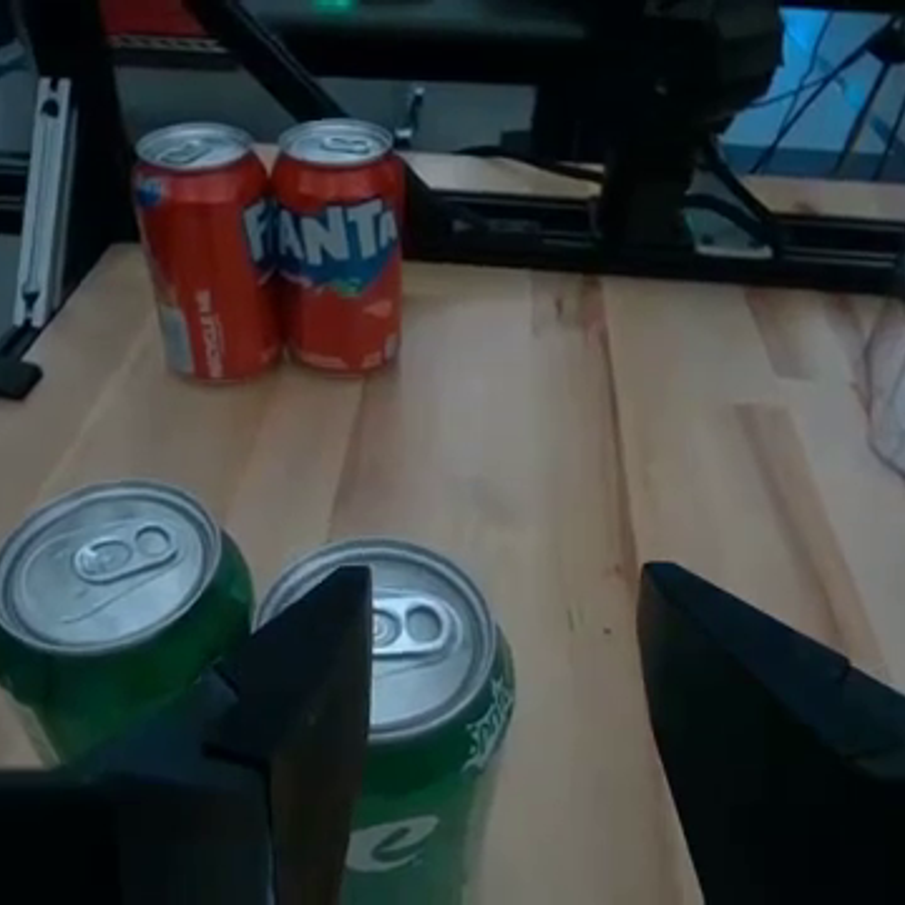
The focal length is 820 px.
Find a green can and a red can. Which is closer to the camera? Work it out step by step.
Green can: at (119, 579), depth ≈ 19.3 cm
Red can: at (204, 202), depth ≈ 38.1 cm
Depths: 19.3 < 38.1
Closer to the camera: green can
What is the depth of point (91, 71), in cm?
50.1
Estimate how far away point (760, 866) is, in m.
0.072
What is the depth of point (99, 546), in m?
0.200
